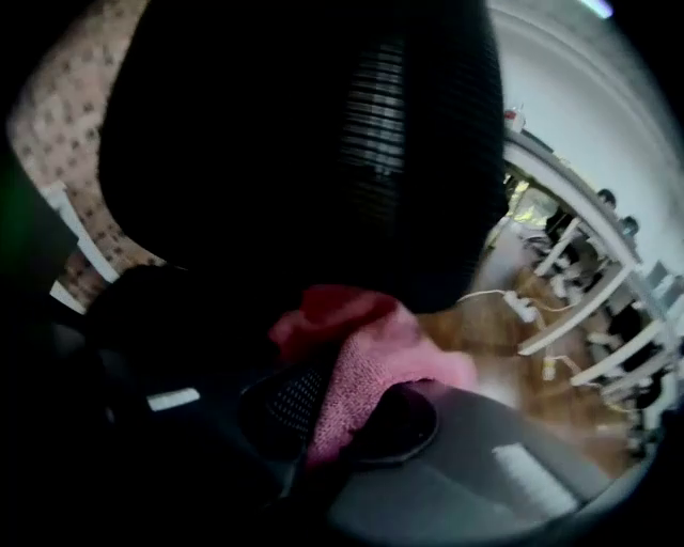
What's the range from the camera to the point at column 393, row 183? Use centimeters. Answer in JSON.
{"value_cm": 6.4}
